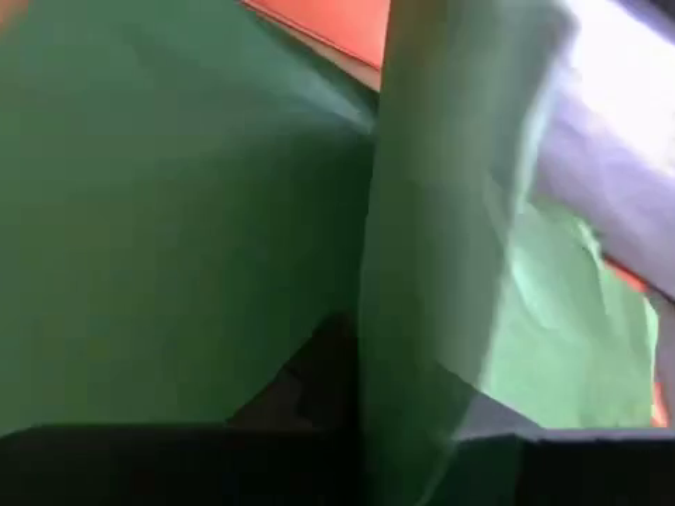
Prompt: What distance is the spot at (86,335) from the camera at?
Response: About 13.7 cm.

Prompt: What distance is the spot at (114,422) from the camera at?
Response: About 13.2 cm.

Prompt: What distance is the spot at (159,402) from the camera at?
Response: About 14.0 cm.

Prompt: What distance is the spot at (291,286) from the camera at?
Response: About 17.5 cm.

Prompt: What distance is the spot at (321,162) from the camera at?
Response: About 20.3 cm.

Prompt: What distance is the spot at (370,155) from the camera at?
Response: About 21.9 cm.

